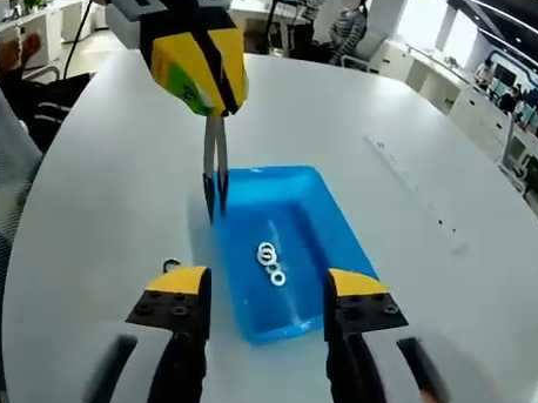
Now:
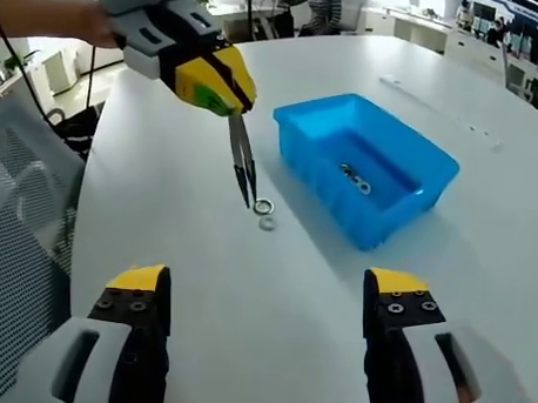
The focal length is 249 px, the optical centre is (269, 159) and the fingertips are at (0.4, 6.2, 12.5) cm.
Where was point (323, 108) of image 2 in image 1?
[267, 178]
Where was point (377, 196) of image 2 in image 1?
[288, 291]
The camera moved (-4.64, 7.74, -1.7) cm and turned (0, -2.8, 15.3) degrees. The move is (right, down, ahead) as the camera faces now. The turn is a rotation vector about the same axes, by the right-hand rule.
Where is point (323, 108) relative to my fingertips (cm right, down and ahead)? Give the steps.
Match in image 1: (267, 178)
Lens distortion: small
Without the rotation = (267, 178) rotated by (0, 2.8, -15.3) degrees = (284, 176)
Shift in y = 176 - 108 = 68 px
Pixels from centre = 176 - 159 = 17 px
Depth = (focal length * move down - pixels from centre * move ahead) / shift = (249 * 7.74 - 17 * (-1.7)) / 68 = (1927.26 - (-28.9)) / 68 = 1956.16 / 68 = 28.8 cm
Right of the camera: about 6.5 cm
Down from the camera: about -6.0 cm
From the fingertips = (right, down, depth) - fingertips = (6.5, -6.0, 28.8) - (0.4, 6.2, 12.5) = (6.1, -12.2, 16.3) cm
Between the fingers? no
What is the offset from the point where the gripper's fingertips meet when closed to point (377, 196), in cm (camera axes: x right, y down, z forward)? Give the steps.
Match in image 1: (288, 291)
Lens distortion: too large to triangulate
Depth: about 22.7 cm
Right of the camera: about 10.7 cm
Down from the camera: about 3.7 cm
From the fingertips = (right, down, depth) - fingertips = (10.7, 3.7, 22.7) - (0.4, 6.2, 12.5) = (10.3, -2.5, 10.2) cm
Between the fingers? no
